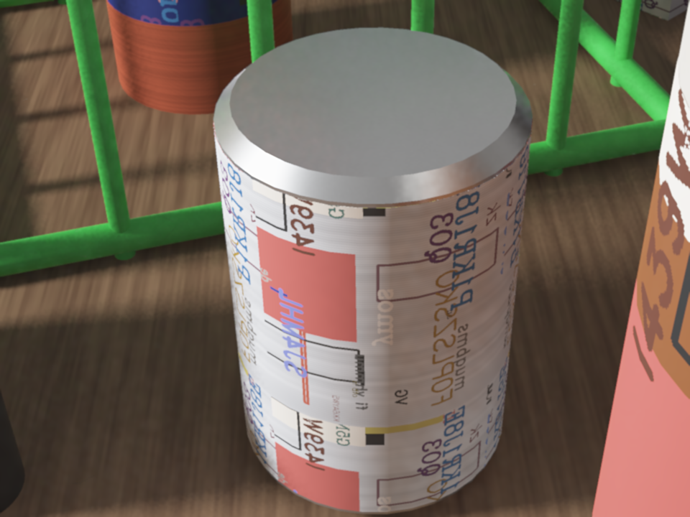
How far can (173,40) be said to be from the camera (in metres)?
0.44

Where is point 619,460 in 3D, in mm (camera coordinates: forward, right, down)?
(220, 53, 39)

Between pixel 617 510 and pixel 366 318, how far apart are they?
0.226ft

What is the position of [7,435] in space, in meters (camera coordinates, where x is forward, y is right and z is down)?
(0.302, -0.090, 0.047)

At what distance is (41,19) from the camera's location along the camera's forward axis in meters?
0.53

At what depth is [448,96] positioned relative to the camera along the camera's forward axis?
10.27 inches

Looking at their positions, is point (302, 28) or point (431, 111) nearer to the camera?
point (431, 111)

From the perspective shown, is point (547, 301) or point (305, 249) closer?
point (305, 249)

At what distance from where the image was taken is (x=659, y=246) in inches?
7.42

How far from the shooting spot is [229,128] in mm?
255

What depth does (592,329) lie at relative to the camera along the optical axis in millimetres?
360

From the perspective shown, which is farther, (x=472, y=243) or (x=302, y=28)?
(x=302, y=28)

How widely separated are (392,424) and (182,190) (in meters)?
0.17

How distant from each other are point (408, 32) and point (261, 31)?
3.21 inches

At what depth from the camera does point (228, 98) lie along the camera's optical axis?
0.26 metres

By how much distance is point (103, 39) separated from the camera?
51.6 centimetres

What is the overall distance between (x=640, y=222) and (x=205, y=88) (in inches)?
7.03
